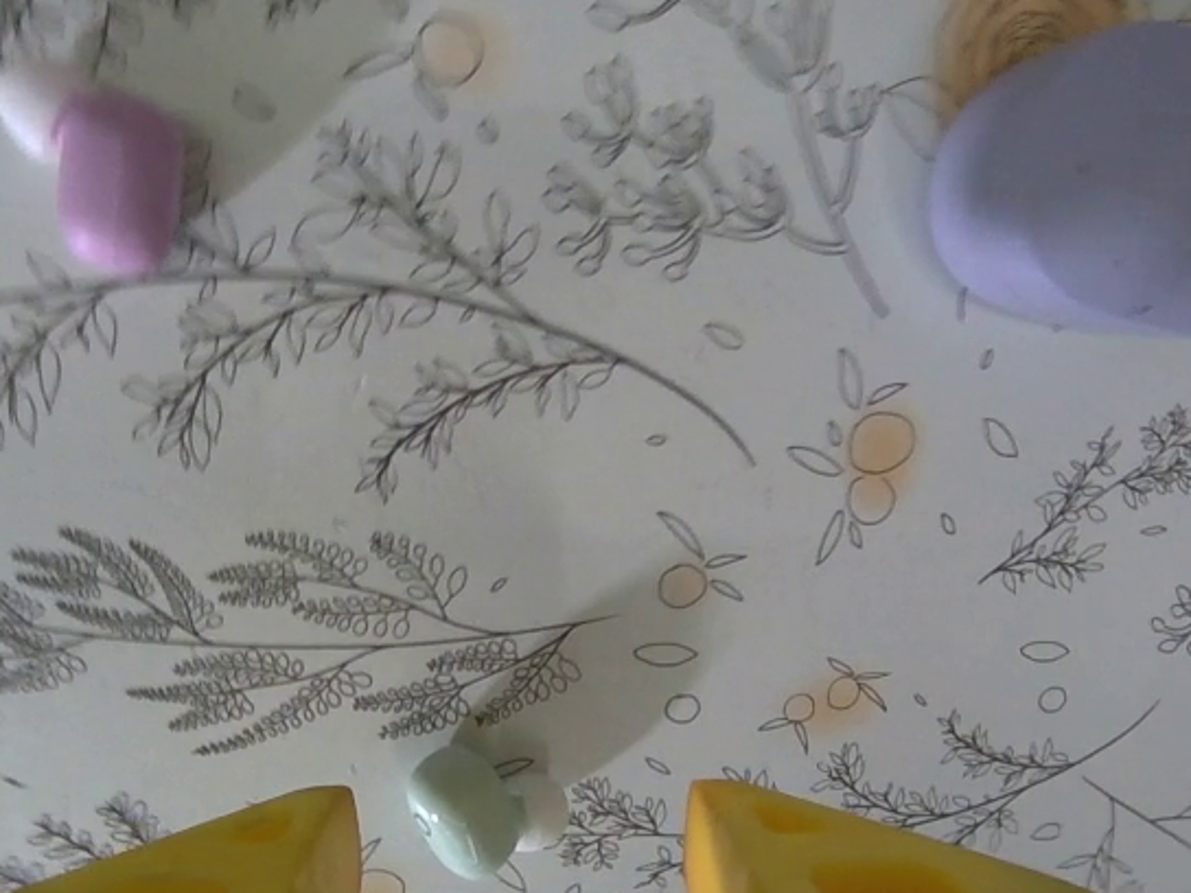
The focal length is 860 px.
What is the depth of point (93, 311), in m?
0.12
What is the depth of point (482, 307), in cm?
12.7
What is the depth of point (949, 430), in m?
0.15
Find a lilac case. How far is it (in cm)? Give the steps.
Pixel: (121, 149)
Opposite edges: (119, 95), (119, 272)
Size in pixels = 272 - 95 = 177 px
Real size ≈ 2.1 cm
Depth = focal length · real size / size in pixels = 860 · 2.1 / 177 = 10.2 cm
